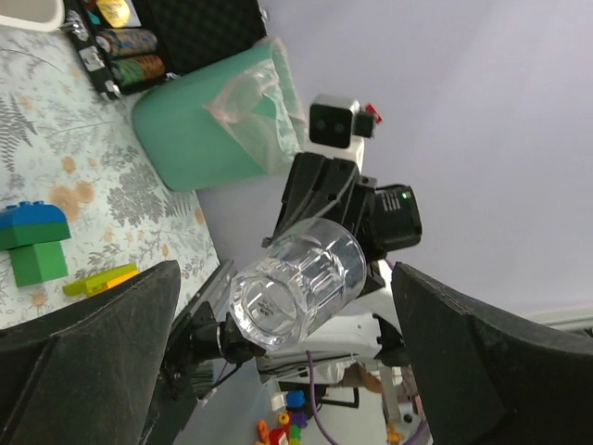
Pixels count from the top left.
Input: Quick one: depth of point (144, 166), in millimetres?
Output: 624 millimetres
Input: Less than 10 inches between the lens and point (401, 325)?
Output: yes
